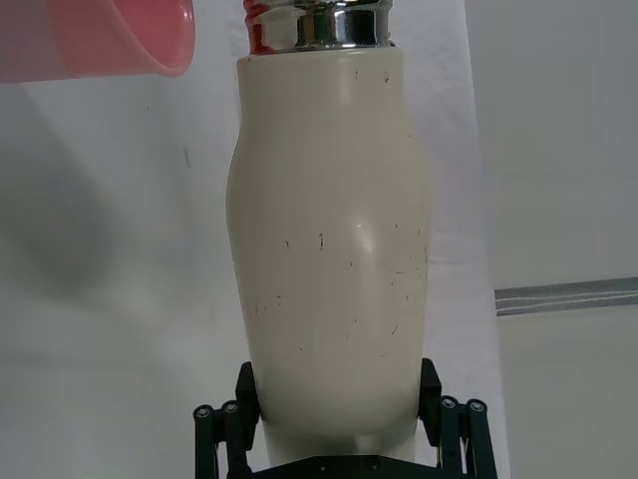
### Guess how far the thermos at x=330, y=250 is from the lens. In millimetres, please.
93mm.

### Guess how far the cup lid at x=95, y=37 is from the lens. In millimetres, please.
103mm.

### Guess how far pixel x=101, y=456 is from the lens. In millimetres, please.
190mm.

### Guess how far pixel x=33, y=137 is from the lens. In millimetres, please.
173mm.

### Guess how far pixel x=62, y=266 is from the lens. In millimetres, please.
181mm.

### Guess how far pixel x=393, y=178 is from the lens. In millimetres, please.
92mm.

